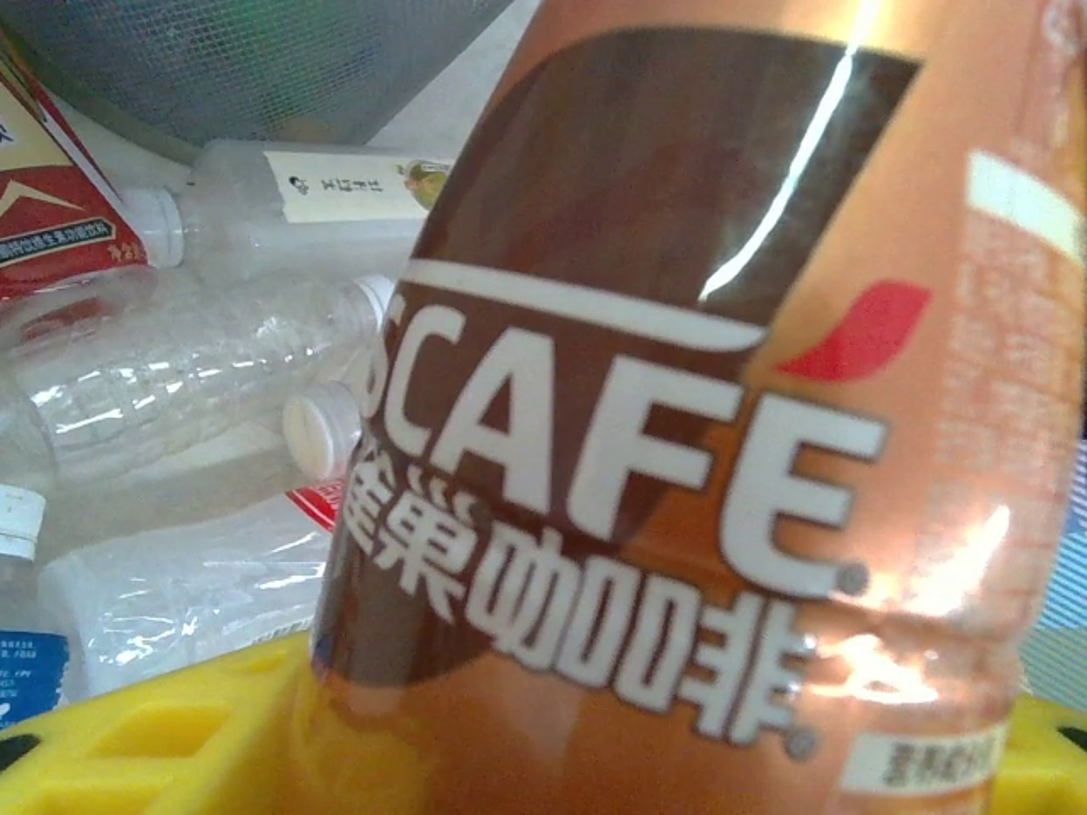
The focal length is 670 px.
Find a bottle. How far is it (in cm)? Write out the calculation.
Position in the image: (262, 207)
Edge pixels: (286, 145), (286, 269)
Size in the image = 269 - 145 = 124 px
Physical size: about 5.3 cm
Distance = focal length * physical size / size in the image = 670 * 5.3 / 124 = 28.6 cm
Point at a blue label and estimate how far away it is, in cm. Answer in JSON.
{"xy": [31, 657], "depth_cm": 18.4}
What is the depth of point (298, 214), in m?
0.275
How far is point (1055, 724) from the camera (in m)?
0.064
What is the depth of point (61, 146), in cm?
21.7
